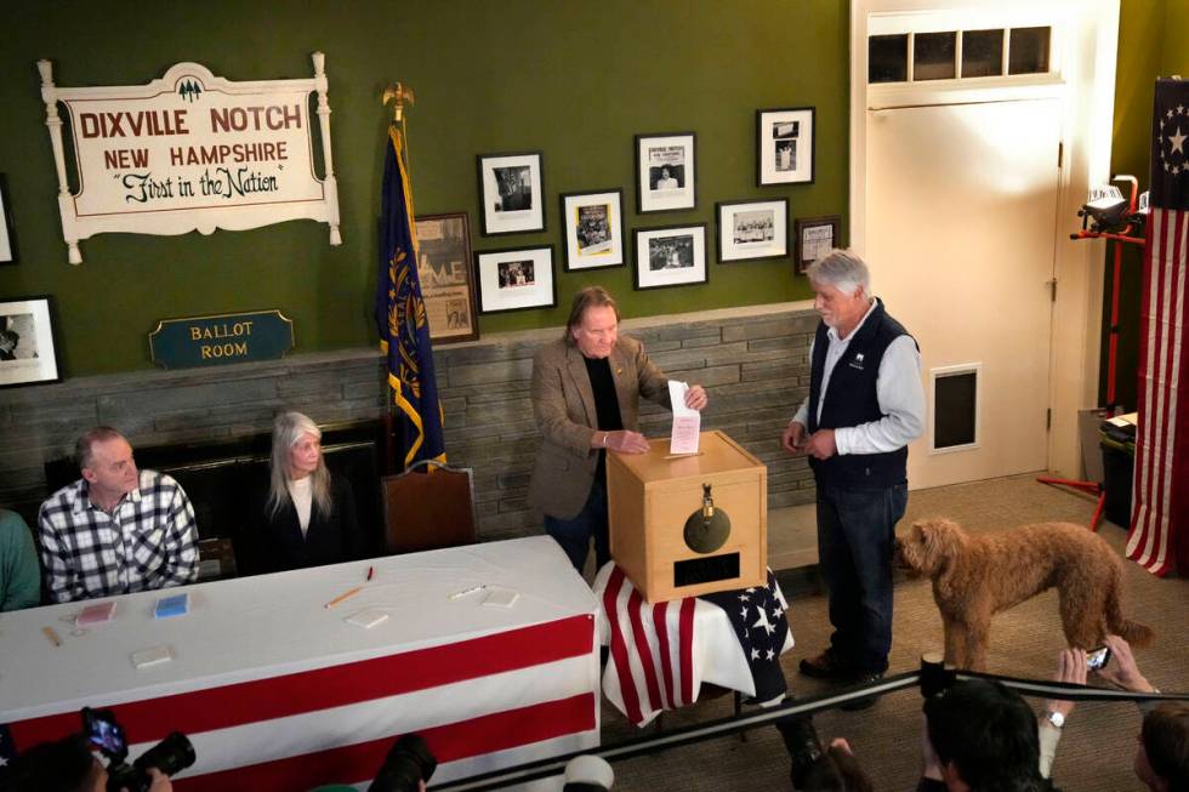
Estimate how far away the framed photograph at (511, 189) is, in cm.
468.0
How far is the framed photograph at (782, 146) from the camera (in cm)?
498.8
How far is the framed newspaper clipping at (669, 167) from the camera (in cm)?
486.3
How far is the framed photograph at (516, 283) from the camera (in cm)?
477.3
